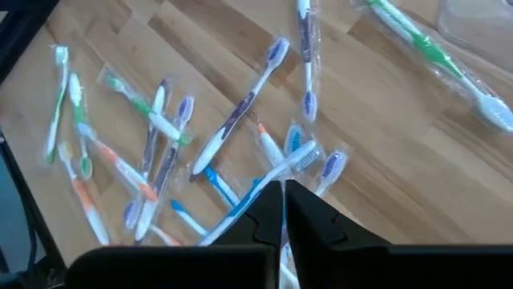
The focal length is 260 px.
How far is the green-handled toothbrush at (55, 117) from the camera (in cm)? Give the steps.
True size ≈ 18.7 cm
Edges: (50, 163), (63, 46)
Size in pixels = √((63 − 50)² + (163 − 46)²) = 118 px
Distance = focal length × true size ÷ size in pixels = 260 × 18.7 ÷ 118 = 41.2 cm
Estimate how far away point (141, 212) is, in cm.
29.2
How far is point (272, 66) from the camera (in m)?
0.286
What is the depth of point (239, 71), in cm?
30.1
